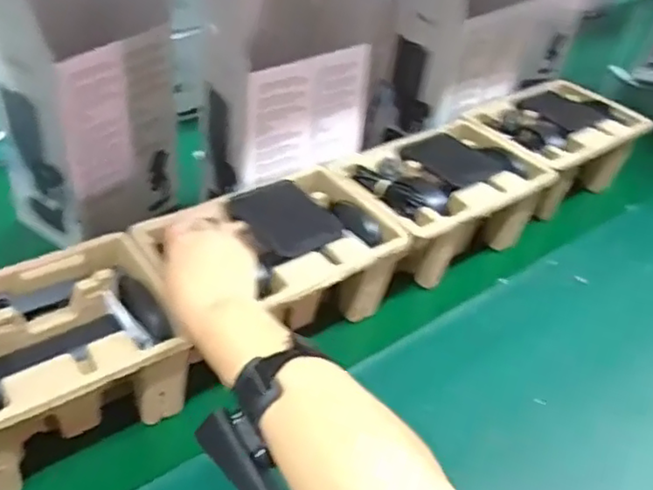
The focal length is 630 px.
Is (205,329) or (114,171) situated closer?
(205,329)

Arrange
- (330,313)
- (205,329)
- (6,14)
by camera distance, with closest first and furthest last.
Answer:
(205,329), (6,14), (330,313)

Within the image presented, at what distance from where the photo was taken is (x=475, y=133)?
77.0 centimetres

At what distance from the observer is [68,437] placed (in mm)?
515

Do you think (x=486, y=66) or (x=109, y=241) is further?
(x=486, y=66)

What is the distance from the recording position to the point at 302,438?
0.353m

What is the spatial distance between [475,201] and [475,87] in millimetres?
234

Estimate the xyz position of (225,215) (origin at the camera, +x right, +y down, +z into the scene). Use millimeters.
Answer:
(-96, -28, 586)

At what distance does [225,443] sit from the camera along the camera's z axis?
1.297ft

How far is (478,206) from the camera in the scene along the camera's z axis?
0.655m

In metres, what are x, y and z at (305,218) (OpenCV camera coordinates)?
(-0.020, -0.025, 0.598)

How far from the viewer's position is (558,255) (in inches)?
30.61

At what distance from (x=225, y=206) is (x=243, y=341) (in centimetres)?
18.5

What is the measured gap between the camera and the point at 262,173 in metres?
0.645

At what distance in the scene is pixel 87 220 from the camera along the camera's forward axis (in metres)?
0.648

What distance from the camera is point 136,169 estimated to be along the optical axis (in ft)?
2.241

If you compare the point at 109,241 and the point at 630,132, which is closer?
the point at 109,241

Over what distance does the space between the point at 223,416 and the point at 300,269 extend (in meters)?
0.181

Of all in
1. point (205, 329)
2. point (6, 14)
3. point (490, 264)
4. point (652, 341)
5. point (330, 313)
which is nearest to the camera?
point (205, 329)

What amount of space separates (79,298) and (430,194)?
37.6 centimetres

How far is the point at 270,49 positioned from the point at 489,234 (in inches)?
12.89

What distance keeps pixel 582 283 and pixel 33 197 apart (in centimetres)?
63.8

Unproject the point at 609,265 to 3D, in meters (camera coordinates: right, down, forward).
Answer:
(0.345, 0.025, 0.785)
